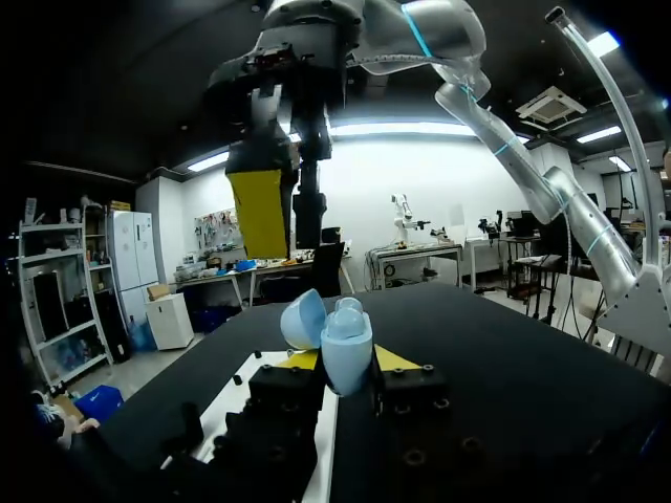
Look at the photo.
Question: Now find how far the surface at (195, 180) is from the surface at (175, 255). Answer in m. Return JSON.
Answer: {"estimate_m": 1.35}

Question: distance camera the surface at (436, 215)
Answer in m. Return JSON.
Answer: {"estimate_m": 3.04}

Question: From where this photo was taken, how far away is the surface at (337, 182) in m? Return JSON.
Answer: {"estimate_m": 3.03}

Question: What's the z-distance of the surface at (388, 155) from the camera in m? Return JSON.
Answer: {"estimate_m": 3.01}

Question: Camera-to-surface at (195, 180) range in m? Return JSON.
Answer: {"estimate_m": 3.01}

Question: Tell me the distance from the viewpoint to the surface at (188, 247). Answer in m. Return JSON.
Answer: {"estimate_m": 3.07}

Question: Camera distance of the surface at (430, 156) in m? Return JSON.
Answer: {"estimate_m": 3.00}

